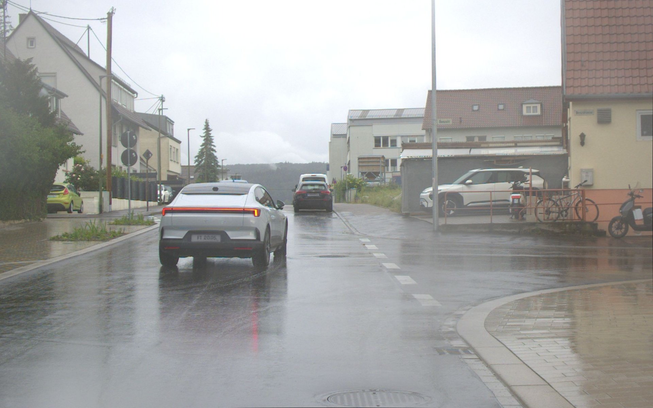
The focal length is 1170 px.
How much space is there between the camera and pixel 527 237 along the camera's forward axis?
103ft

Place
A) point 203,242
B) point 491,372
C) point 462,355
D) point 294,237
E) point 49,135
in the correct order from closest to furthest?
point 491,372
point 462,355
point 203,242
point 294,237
point 49,135

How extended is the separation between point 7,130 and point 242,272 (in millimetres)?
14667

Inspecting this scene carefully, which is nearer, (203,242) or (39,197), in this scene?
(203,242)

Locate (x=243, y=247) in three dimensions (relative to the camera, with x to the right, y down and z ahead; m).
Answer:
(-1.42, 0.82, 20.37)

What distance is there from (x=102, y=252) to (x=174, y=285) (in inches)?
225

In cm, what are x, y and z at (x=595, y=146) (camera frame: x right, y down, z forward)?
(753, -149, 3241)

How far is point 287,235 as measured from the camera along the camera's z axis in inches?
899

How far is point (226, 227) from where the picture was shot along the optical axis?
66.6 feet

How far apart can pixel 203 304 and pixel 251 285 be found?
88 centimetres

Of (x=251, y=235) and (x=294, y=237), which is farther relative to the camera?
(x=294, y=237)

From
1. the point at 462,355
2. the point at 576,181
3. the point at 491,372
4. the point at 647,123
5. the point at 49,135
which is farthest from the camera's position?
the point at 49,135

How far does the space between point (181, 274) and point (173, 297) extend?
0.69m

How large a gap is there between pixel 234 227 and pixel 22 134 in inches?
578

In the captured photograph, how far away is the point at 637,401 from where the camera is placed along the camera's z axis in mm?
8021

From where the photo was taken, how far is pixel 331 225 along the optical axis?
53769 mm

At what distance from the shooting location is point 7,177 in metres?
33.3

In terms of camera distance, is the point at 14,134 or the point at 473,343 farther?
the point at 14,134

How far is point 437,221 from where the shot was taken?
3620 cm

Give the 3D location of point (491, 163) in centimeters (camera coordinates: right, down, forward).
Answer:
(600, -131, 4166)

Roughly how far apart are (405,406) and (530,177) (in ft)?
103

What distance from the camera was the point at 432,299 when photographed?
626 inches

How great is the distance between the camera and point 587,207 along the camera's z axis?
103ft
